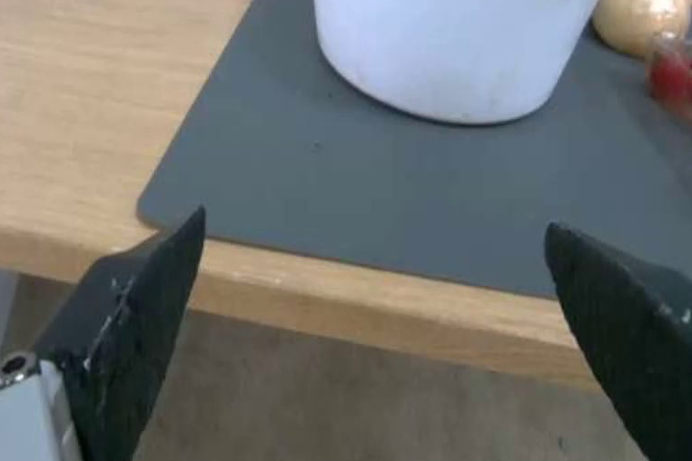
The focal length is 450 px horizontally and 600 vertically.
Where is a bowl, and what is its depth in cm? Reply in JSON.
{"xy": [453, 11], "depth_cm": 24.8}
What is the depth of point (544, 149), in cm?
28.9
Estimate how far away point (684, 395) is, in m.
0.080
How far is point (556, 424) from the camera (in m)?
1.012
